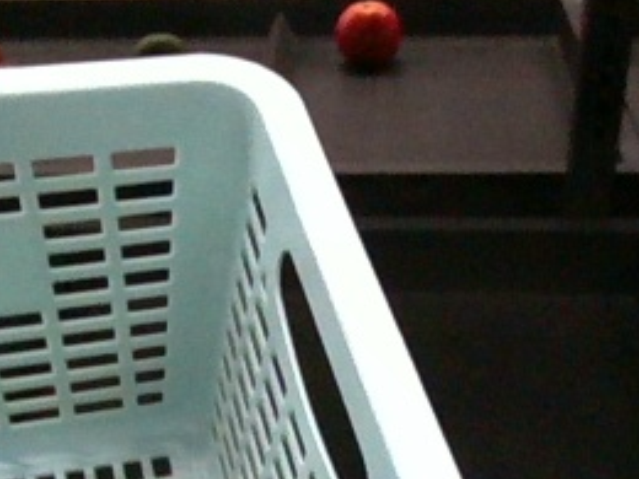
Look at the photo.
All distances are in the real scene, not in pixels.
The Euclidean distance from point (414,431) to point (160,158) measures 187mm.
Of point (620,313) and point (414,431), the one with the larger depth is point (620,313).
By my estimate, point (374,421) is 267mm from the camera.
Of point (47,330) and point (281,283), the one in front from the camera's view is point (281,283).
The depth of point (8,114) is 377mm.
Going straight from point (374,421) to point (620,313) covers 636mm.
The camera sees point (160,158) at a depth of 405mm.
